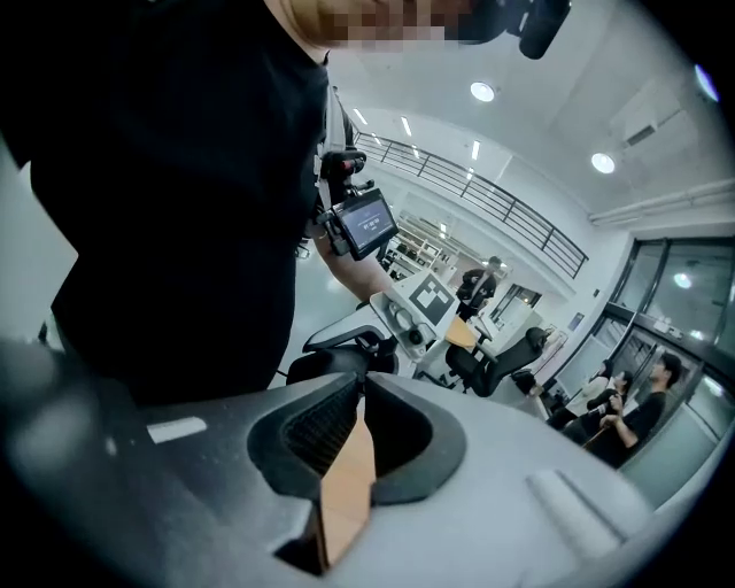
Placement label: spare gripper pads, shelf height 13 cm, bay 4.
> What is the distance between the camera and the spot at (326,361)? [cm] Just the number.
14
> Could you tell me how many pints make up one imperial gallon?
There are 8 imperial pints in one imperial gallon.
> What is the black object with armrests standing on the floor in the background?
It is an office chair.
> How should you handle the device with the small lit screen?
Hold it gently by its edges or mount, and avoid pressing on or scratching the screen.
> Pixel (409,292) or pixel (377,203), which one's closer?
pixel (409,292)
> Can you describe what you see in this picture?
A person in a black top stands close to the camera holding a white device with a black-and-white square marker, in a bright indoor space with a railed upper level and other people in the background.
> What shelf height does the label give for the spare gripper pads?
13 cm
